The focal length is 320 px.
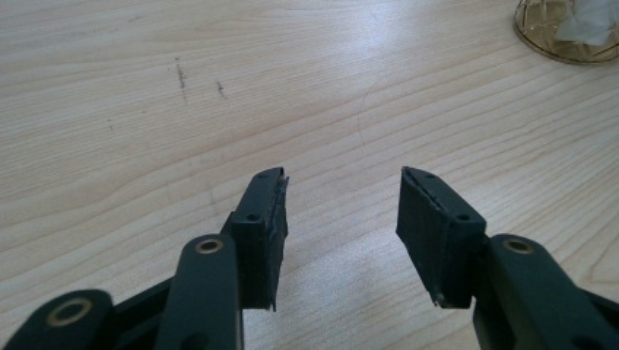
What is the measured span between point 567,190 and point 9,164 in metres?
0.283

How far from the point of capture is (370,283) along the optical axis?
13.2 cm

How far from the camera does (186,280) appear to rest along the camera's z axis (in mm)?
61

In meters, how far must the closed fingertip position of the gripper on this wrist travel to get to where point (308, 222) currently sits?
0.037

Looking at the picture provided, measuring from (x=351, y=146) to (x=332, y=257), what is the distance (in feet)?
0.198

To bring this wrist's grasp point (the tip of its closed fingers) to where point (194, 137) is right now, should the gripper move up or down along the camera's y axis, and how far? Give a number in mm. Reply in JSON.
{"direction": "up", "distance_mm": 28}

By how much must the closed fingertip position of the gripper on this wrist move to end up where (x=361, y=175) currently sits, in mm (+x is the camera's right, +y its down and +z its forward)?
(16, -7, 45)

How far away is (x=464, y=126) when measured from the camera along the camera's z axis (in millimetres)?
175

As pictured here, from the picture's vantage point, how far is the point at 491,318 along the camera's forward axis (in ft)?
0.222

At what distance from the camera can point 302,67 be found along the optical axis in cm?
19.9

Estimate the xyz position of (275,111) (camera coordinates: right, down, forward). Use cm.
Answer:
(-2.0, -3.6, 18.1)

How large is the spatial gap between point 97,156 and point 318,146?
0.117 m

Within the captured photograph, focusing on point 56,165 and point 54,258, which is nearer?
point 54,258

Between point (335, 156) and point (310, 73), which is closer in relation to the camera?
point (335, 156)

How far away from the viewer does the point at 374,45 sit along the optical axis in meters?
0.211

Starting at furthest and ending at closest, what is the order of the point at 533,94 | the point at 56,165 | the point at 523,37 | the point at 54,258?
the point at 523,37
the point at 533,94
the point at 56,165
the point at 54,258

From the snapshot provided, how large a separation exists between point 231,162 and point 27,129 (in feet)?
0.392

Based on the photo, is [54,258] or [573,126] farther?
[573,126]

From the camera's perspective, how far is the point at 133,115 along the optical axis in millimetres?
179

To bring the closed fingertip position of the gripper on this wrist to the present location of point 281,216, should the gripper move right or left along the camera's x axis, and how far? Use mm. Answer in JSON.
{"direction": "left", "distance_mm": 18}

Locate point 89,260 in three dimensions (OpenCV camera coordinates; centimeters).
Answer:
(-9.6, 3.7, 13.8)

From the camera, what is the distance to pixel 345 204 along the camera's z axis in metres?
0.151

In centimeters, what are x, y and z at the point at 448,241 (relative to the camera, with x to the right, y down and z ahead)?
(3.2, 1.5, 7.3)

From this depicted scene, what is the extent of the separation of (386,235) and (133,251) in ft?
0.370

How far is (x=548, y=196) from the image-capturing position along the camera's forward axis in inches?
6.01

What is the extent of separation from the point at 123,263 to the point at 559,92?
0.828 ft

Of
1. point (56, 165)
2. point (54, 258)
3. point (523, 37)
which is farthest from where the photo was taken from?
point (523, 37)
